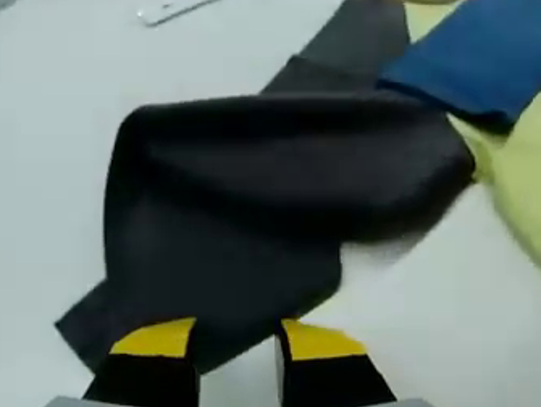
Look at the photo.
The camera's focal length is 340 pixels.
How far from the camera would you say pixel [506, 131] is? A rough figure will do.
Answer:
The camera depth at pixel [506, 131] is 0.16 m.
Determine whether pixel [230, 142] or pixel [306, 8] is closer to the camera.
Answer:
When pixel [230, 142] and pixel [306, 8] are compared by distance to the camera, the closer is pixel [230, 142].
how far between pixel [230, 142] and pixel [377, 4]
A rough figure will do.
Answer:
From pixel [230, 142] to pixel [377, 4] it is 0.20 m.
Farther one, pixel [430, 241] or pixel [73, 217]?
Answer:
In this photo, of pixel [430, 241] and pixel [73, 217], the more distant one is pixel [73, 217].
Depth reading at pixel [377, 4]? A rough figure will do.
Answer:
Pixel [377, 4] has a depth from the camera of 0.24 m.
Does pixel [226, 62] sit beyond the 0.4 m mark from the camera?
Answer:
no
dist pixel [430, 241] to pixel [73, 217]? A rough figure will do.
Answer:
In the real scene, pixel [430, 241] and pixel [73, 217] are separated by 0.18 m, point to point.
